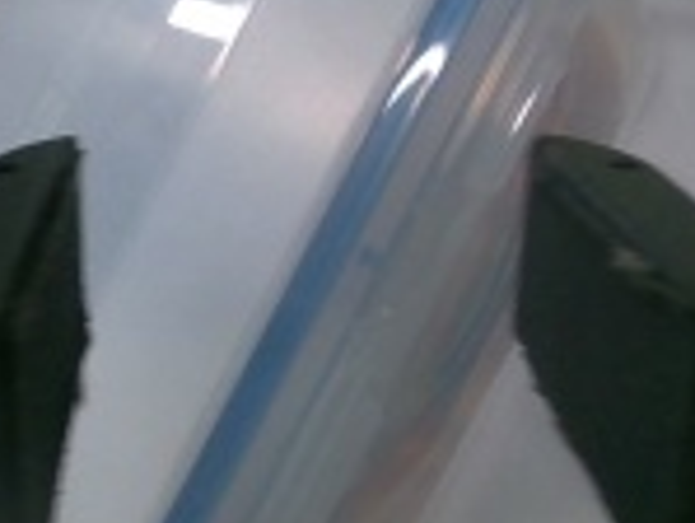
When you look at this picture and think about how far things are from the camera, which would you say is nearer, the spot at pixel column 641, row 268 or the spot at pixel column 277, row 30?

the spot at pixel column 641, row 268

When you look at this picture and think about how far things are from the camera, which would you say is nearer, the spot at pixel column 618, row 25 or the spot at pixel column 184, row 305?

the spot at pixel column 184, row 305

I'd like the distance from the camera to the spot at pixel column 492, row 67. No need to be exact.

104 mm

